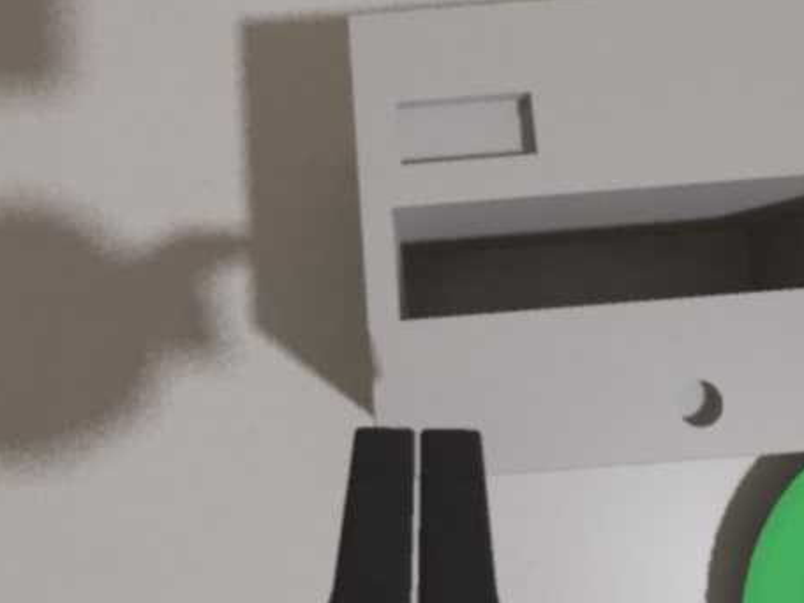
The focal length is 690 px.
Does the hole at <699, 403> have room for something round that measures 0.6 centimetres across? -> Yep
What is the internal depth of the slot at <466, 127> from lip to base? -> 0.4 centimetres
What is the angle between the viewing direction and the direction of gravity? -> 4°
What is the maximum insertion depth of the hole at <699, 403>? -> 0.4 centimetres
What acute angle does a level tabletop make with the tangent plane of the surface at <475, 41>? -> 0°
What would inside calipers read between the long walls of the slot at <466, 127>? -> 1.4 centimetres
